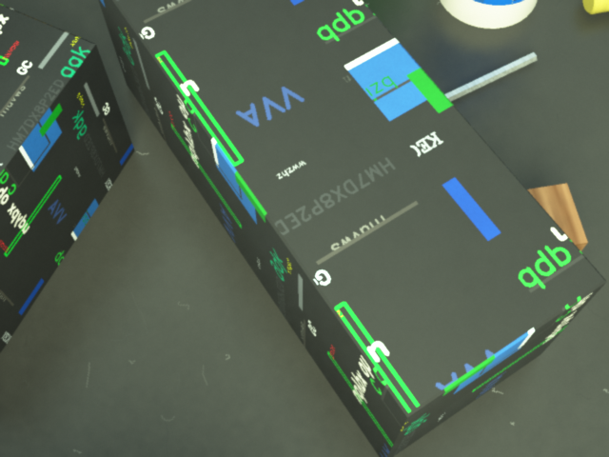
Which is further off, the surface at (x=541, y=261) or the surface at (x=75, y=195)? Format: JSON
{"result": "surface at (x=75, y=195)"}

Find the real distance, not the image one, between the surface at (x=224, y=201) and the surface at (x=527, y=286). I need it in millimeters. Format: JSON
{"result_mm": 111}

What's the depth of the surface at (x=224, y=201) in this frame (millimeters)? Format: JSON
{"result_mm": 291}

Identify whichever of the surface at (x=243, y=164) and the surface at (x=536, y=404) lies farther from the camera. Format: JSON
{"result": "surface at (x=536, y=404)"}

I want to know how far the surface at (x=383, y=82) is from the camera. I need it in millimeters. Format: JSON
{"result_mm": 263}

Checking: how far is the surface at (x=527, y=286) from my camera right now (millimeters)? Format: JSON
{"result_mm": 234}

